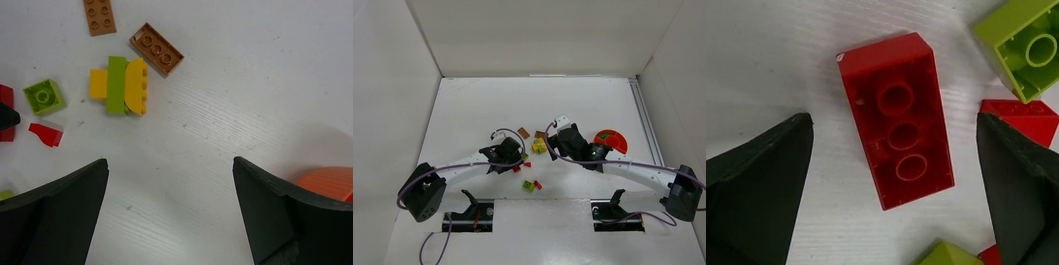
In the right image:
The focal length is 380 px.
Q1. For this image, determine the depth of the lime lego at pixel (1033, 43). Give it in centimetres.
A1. 14.6

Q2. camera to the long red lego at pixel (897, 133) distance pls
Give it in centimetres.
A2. 14.3

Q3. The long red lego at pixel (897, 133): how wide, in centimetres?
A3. 3.1

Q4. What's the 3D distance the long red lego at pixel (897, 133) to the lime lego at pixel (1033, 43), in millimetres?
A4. 62

